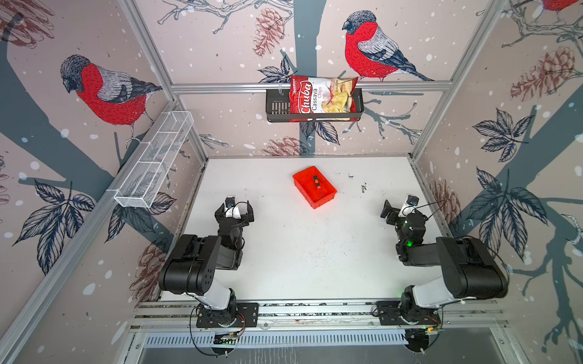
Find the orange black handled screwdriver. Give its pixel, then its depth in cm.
(316, 179), 109.8 cm
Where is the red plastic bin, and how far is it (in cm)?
(304, 181), 108.8 cm
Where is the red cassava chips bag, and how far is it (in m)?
(308, 94), 0.891 m
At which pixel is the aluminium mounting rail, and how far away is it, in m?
(475, 314), 0.756 m
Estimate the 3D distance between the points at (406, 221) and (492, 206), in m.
0.330
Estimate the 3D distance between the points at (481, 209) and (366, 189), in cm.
44.4
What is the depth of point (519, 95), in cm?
66.3
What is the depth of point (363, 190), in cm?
109.1
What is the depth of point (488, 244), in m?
0.793
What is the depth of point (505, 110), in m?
0.710
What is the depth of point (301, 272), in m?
0.853
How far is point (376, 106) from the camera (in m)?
1.045
